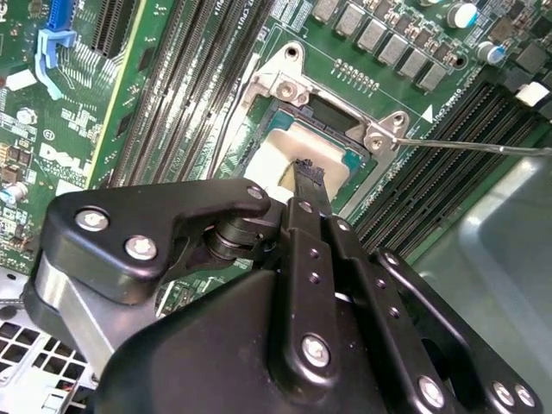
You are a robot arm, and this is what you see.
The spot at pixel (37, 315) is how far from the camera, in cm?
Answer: 7.5 cm
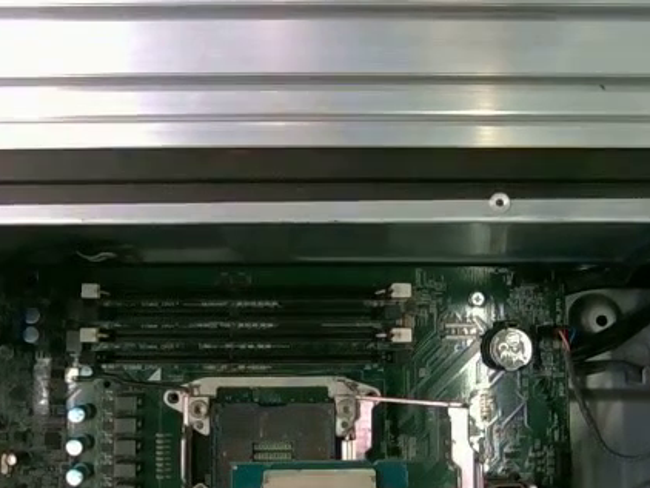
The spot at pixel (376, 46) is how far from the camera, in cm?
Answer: 33.8 cm
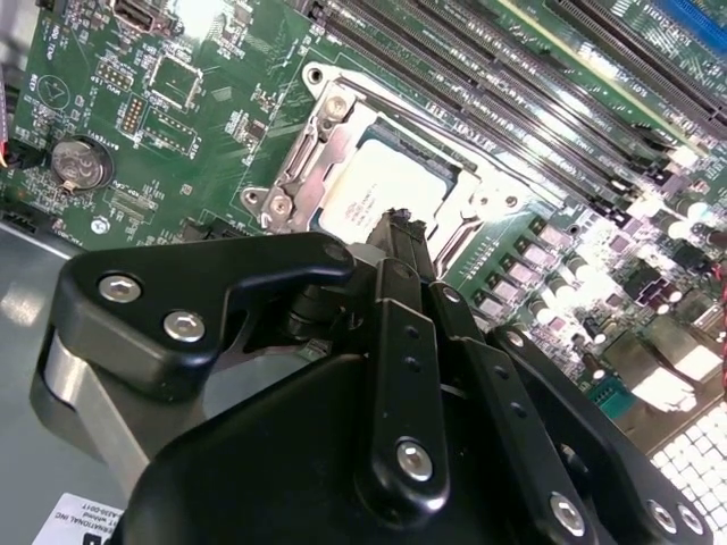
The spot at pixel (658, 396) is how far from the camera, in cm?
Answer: 19.8 cm
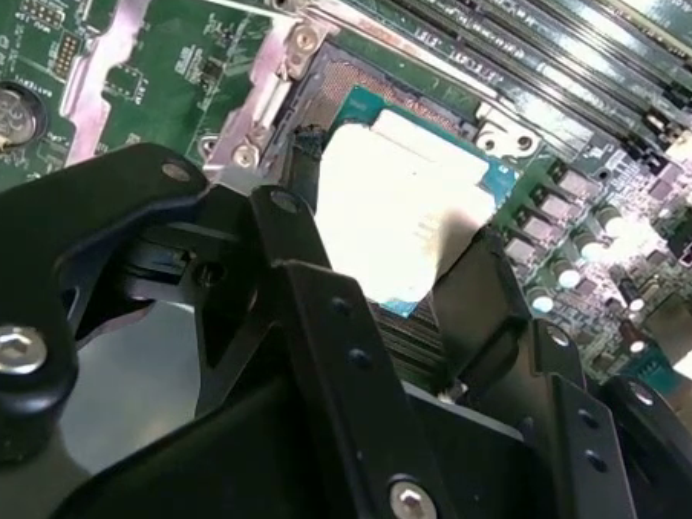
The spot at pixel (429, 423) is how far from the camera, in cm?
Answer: 8.6 cm
